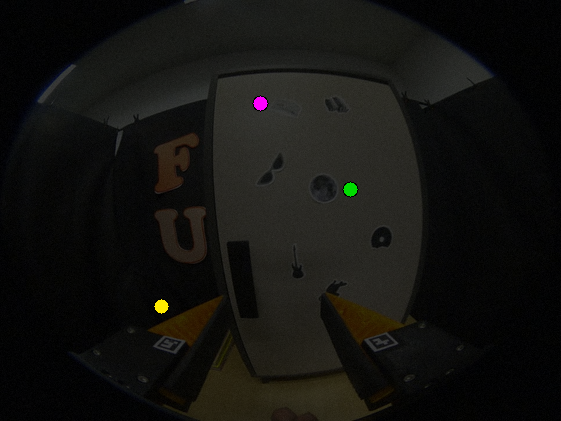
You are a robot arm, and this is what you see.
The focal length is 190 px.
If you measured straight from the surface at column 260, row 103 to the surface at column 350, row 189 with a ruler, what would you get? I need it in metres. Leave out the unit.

0.206

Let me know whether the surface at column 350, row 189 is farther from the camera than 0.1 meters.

yes

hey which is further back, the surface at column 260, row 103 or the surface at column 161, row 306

surface at column 161, row 306

